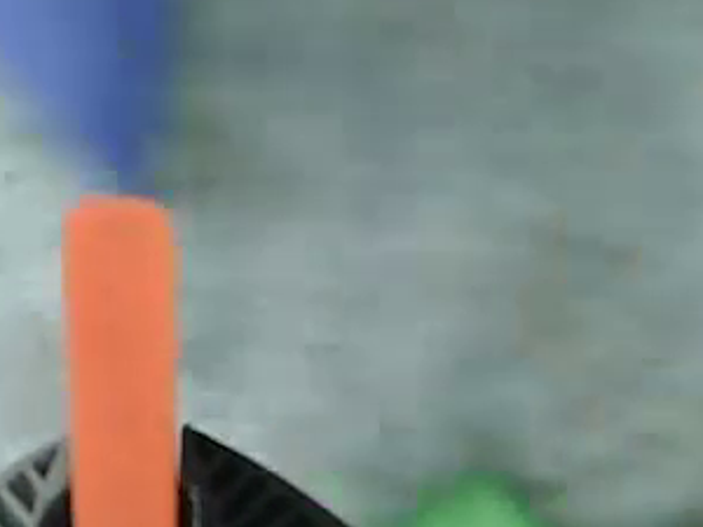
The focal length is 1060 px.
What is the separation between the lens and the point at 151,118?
5.85 inches

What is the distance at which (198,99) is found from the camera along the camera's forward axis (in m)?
0.147

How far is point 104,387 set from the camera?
0.320 ft

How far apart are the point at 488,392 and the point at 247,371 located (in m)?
0.037

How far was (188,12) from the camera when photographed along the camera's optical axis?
14.4 cm

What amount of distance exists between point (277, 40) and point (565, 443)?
78 millimetres

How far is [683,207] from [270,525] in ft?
0.285

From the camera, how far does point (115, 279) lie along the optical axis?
0.094 m

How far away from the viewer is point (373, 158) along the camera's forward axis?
153mm

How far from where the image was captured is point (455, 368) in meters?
0.165

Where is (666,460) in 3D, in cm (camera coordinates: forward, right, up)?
(17.7, 5.0, -3.1)

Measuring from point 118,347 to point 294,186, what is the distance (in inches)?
2.39

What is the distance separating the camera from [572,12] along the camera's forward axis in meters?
0.153

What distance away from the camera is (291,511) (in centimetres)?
10.9

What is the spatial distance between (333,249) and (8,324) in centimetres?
5.0

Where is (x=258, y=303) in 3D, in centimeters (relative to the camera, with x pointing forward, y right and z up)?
(15.8, -1.4, -0.6)

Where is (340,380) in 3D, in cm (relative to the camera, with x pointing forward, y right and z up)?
(16.3, -0.2, -1.8)

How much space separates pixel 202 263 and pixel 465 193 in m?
0.039
